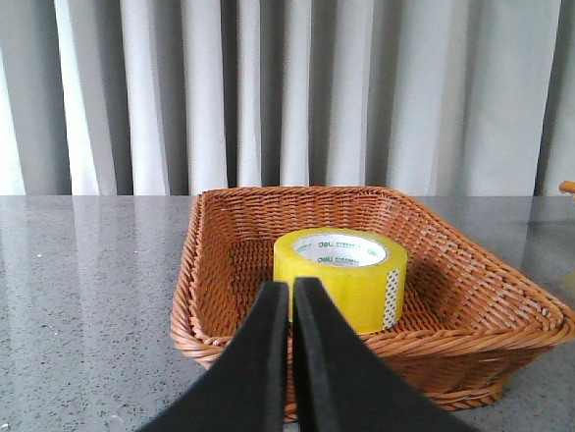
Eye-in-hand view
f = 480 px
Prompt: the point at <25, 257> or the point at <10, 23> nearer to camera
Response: the point at <25, 257>

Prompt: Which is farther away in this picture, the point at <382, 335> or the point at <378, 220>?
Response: the point at <378, 220>

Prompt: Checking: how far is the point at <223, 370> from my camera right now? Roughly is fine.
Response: roughly 7 cm

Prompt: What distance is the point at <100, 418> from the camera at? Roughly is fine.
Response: roughly 29 cm

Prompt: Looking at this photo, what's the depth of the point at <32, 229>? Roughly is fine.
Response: roughly 58 cm

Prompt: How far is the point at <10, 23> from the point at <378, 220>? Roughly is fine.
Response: roughly 55 cm

